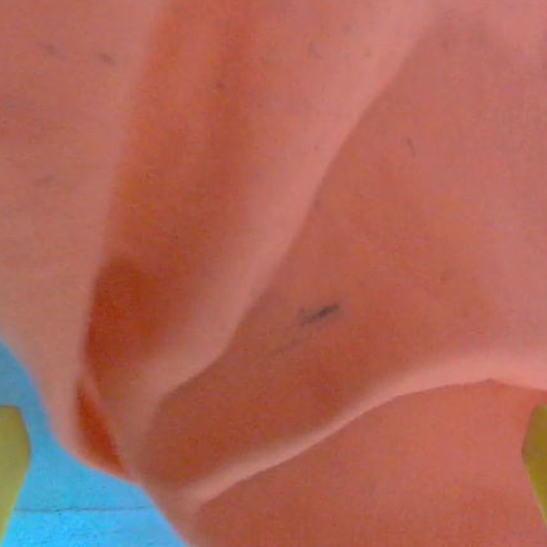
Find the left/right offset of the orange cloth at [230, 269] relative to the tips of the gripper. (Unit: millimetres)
Left: 10 mm
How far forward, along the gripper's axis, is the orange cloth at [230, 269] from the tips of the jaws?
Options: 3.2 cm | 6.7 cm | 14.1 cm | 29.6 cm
3.2 cm
